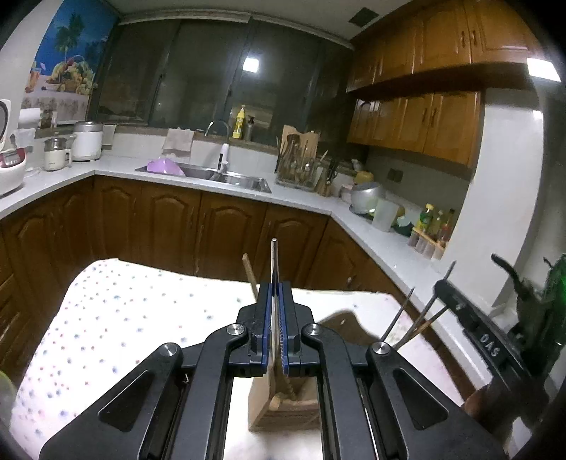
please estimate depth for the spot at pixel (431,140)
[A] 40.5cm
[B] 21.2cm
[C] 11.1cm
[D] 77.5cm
[D] 77.5cm
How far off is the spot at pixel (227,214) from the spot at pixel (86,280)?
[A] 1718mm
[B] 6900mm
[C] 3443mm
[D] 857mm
[D] 857mm
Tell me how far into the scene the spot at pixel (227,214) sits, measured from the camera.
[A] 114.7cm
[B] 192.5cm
[A] 114.7cm
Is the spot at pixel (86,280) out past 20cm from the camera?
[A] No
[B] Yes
[B] Yes
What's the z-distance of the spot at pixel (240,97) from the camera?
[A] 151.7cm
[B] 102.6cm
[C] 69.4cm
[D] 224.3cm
[A] 151.7cm
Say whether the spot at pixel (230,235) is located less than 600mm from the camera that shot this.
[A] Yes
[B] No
[B] No
